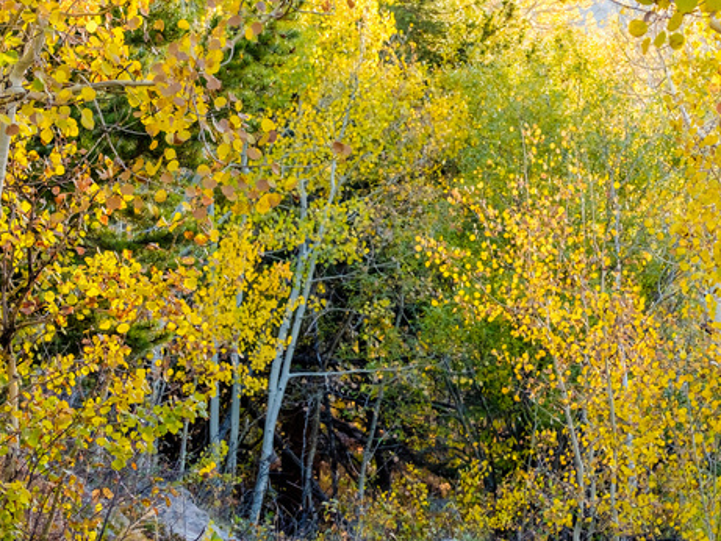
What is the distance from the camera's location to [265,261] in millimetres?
16919

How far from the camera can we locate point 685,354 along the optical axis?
8912 millimetres

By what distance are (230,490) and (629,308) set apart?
265 inches

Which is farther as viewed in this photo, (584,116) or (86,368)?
(584,116)

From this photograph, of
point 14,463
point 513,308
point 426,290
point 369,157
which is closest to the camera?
point 14,463

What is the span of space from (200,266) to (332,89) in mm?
6542

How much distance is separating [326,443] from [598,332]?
30.8 ft

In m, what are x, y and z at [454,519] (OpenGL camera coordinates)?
(1.54, -4.06, -16.73)

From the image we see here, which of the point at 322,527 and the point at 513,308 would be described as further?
the point at 322,527

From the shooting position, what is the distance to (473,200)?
14.5 meters

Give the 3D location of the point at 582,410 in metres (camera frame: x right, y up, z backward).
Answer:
(2.95, -1.86, -13.51)

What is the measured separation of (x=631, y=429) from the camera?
1045cm

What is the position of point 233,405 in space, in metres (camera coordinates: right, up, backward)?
(-1.84, -2.01, -15.59)

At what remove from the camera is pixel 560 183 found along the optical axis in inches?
529

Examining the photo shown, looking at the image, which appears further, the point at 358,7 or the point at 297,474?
the point at 297,474

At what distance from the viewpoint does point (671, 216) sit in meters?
11.6

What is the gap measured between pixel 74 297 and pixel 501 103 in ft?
37.1

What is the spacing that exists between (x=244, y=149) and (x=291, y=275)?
40.7ft

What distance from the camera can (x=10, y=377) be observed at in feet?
21.7

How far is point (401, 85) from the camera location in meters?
16.7

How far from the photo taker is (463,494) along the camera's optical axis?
622 inches

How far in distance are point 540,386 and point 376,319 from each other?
16.2 ft

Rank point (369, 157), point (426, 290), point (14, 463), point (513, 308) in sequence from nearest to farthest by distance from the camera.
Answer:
point (14, 463), point (513, 308), point (369, 157), point (426, 290)
